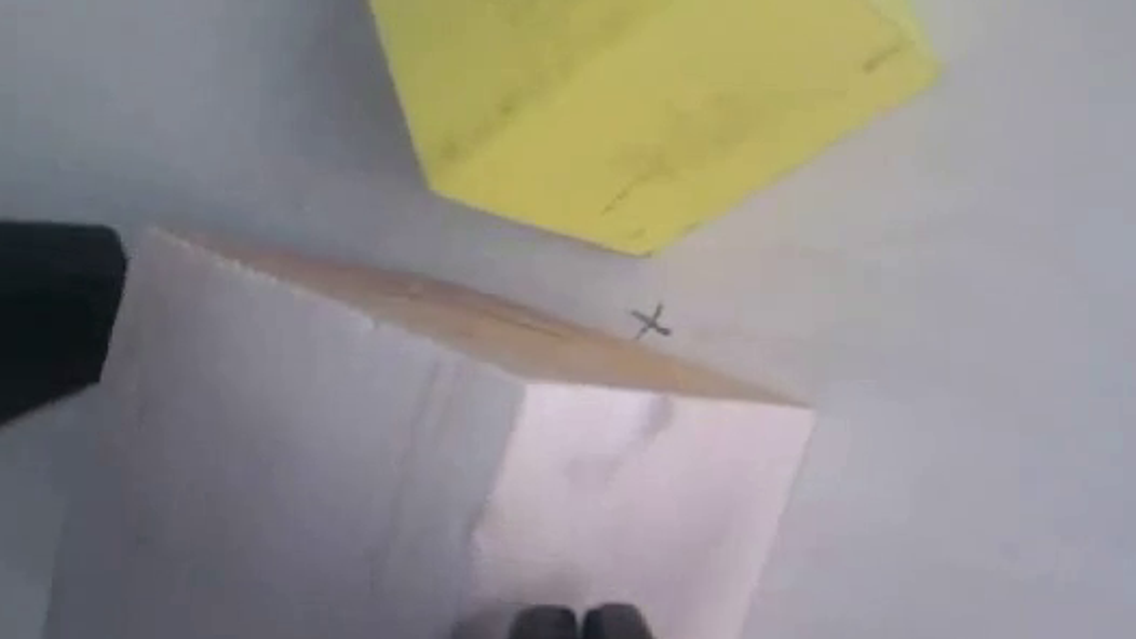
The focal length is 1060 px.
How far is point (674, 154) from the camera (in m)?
0.163
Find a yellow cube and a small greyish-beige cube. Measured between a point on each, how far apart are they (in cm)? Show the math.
Yellow cube: at (610, 74), depth ≈ 13.8 cm
Small greyish-beige cube: at (350, 463), depth ≈ 12.8 cm
Difference across the image ≈ 5.9 cm
Depth difference = 13.8 - 12.8 = 1.0 cm
Total distance = sqrt(difference across the image^2 + depth difference^2) = sqrt(5.9^2 + 1.0^2) = 6.0 cm
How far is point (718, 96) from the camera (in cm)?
15.0
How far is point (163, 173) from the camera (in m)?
0.290
